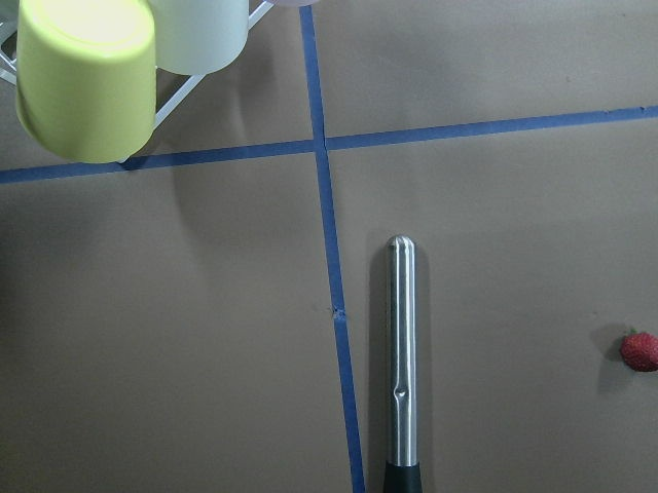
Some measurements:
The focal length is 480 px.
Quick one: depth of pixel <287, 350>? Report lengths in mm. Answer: Looks like 374 millimetres.
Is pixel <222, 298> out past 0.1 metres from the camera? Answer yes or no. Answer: Yes
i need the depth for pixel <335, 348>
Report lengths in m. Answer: Around 0.376 metres.
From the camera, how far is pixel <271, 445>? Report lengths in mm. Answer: 374 millimetres from the camera.
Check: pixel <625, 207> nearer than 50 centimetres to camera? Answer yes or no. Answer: Yes
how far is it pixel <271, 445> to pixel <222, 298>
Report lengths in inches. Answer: Roughly 4.8 inches in a straight line.
